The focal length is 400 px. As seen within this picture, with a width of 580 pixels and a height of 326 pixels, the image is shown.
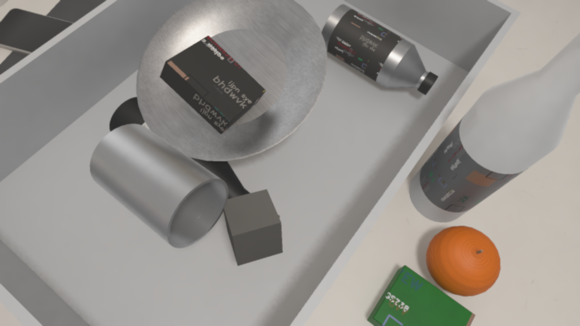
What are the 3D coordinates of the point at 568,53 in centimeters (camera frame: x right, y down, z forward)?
(19.3, -7.6, 27.7)

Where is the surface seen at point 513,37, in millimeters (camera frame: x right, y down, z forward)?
(364, -205, 650)

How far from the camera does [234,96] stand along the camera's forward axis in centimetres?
42.7

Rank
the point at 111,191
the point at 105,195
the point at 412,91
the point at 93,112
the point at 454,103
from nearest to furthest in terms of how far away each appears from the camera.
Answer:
the point at 111,191, the point at 454,103, the point at 105,195, the point at 93,112, the point at 412,91

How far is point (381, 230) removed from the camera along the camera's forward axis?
495 mm

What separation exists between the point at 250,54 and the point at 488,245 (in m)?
0.351

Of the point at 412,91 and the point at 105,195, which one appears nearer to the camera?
the point at 105,195

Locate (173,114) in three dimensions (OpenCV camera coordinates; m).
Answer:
(-0.140, -0.058, 0.480)

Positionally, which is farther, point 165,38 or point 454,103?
point 165,38

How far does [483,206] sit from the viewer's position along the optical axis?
51.6cm

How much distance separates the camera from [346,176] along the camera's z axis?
520 mm

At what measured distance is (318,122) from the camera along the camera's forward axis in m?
0.554

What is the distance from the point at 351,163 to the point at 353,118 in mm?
72

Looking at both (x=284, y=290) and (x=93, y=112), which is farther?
(x=93, y=112)

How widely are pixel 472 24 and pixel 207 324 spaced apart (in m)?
0.512

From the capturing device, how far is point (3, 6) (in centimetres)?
61.8

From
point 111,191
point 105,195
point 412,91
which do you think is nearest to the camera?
point 111,191

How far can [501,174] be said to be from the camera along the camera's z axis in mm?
371

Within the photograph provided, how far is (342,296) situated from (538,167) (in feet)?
1.081

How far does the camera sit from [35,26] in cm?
59.3

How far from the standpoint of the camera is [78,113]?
1.742 feet

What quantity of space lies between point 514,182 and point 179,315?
456 millimetres

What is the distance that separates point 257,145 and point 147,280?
7.73 inches
